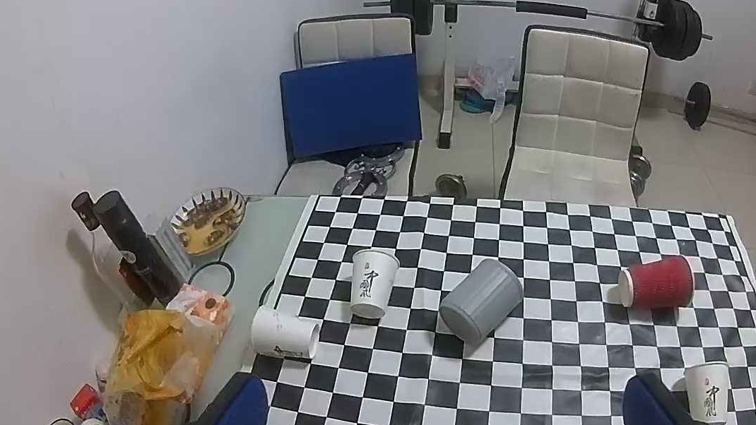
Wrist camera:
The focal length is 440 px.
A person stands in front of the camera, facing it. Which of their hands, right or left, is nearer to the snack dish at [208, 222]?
right
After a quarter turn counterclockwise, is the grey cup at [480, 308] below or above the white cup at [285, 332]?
above
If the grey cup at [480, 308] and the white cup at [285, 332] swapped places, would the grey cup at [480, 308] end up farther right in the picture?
no
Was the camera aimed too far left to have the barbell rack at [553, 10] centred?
yes
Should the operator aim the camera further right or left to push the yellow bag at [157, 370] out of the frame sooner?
right
